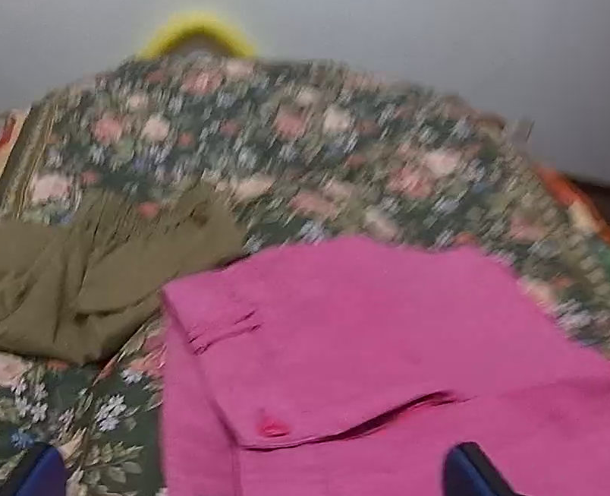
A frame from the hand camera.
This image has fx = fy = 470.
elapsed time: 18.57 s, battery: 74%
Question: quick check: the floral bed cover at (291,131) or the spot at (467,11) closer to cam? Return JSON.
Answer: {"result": "floral bed cover at (291,131)"}

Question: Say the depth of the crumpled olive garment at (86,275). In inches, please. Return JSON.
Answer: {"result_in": 16.5}

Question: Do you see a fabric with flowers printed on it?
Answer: Yes, there is one.

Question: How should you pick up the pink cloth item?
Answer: Pinch a folded edge and lift gently

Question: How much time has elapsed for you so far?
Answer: 18.57 s

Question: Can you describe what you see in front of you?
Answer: A pink cloth item and a crumpled olive-green cloth lie on a dark floral-patterned cover, with a yellow curved object behind and a pale wall in the background.

